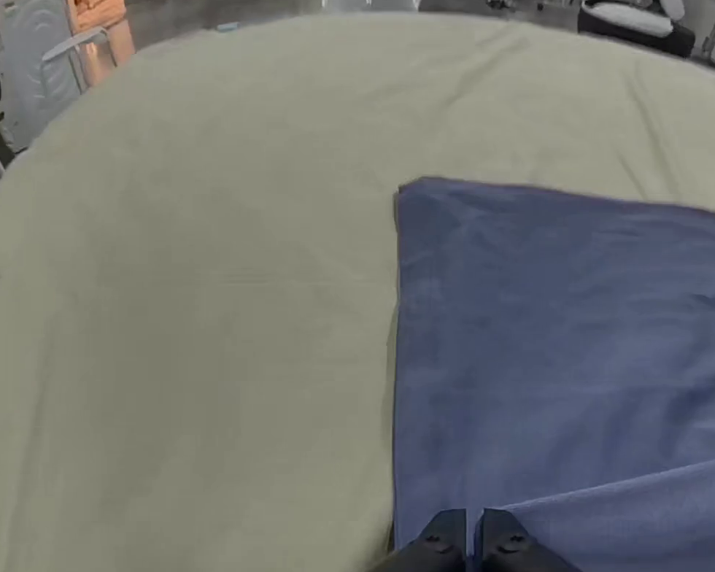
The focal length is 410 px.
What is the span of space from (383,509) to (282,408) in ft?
0.24

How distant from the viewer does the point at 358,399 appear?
0.20 metres

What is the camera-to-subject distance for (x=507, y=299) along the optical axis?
23.8 cm

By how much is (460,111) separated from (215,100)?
0.31 m

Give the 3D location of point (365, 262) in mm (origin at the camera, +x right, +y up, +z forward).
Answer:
(5, 15, 271)

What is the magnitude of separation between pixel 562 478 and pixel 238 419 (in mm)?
164

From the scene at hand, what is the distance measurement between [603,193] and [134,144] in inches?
20.02

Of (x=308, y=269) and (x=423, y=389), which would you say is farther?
(x=308, y=269)

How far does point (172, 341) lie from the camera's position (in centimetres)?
24.6

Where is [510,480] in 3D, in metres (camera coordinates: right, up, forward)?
(0.066, -0.089, 0.164)

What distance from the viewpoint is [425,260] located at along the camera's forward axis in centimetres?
26.3

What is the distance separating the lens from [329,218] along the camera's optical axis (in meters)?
0.30

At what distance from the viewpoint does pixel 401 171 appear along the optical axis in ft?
1.11

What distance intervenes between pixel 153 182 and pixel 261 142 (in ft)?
0.37

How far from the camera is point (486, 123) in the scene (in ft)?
1.29

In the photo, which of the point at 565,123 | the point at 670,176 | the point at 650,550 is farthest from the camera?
the point at 565,123

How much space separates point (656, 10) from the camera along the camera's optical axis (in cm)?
175.4

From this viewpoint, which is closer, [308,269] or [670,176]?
[308,269]

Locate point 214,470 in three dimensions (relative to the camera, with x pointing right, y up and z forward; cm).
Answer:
(-7.6, -8.7, 18.9)

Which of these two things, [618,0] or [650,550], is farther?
[618,0]

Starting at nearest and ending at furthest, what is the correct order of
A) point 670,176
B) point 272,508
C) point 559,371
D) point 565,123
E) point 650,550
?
point 650,550, point 272,508, point 559,371, point 670,176, point 565,123

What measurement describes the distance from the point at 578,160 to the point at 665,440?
27.8 centimetres

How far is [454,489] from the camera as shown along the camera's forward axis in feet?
0.55
